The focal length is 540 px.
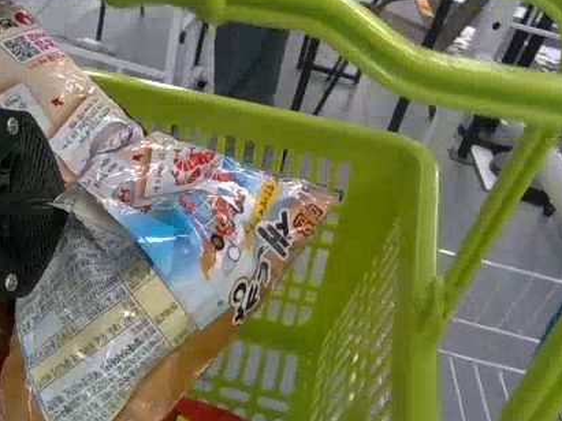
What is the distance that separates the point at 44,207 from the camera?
0.157 m

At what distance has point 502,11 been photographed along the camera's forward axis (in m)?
0.351

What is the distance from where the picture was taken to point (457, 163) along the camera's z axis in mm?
2402

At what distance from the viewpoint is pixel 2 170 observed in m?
0.138

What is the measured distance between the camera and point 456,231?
2053 mm

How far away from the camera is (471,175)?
7.703ft
